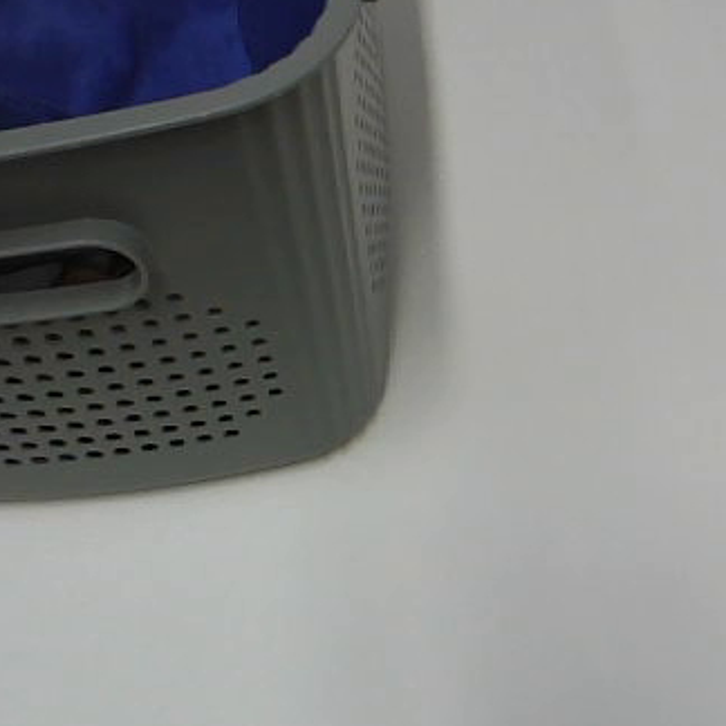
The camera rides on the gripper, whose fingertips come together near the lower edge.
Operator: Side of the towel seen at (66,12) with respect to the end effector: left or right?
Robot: left
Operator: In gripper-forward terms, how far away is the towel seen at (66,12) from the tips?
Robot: 0.397 meters
